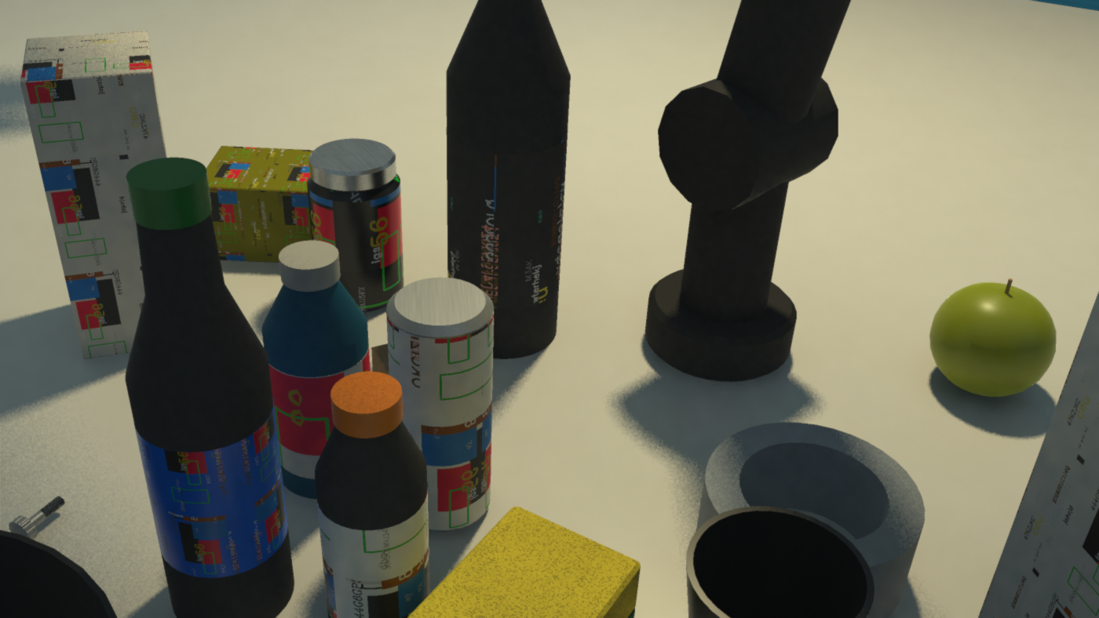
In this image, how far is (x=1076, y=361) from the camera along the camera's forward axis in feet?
1.261

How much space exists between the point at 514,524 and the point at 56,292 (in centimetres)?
42.4

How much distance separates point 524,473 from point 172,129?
58.5 centimetres

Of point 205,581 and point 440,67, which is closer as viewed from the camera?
point 205,581

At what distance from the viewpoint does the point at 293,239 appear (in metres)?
0.809

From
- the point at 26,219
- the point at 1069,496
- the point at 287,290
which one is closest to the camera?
the point at 1069,496

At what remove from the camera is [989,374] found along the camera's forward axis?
2.228 feet

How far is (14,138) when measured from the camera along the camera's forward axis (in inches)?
38.96

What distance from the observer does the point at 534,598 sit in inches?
19.70

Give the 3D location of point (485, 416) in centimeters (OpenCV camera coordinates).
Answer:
(-3.3, 5.5, 55.7)

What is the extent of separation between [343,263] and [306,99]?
41.7cm

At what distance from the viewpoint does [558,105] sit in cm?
64.6

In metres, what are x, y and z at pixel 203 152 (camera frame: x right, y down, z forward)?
(-0.314, -0.142, 0.981)

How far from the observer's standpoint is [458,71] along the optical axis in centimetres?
63.8

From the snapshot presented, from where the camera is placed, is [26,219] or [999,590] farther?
[26,219]

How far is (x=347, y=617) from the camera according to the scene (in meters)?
0.502

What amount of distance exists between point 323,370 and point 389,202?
201 millimetres
